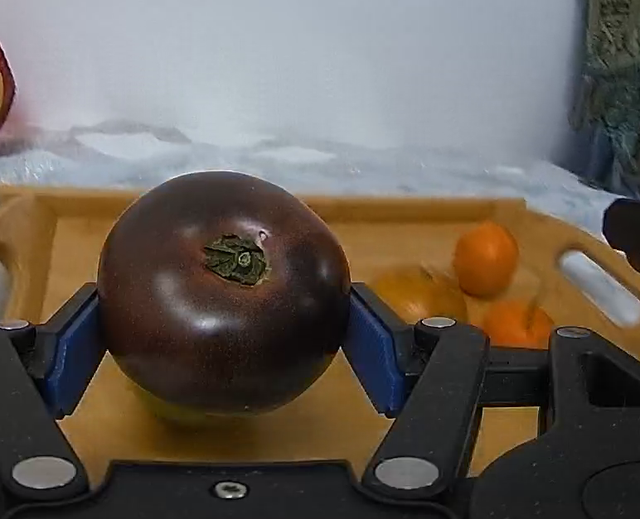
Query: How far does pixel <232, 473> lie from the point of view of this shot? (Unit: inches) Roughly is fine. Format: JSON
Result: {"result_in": 3}
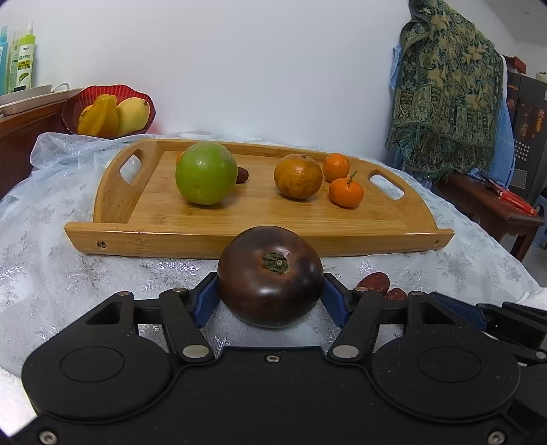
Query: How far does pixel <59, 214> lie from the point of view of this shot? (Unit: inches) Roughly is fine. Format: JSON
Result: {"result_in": 8}
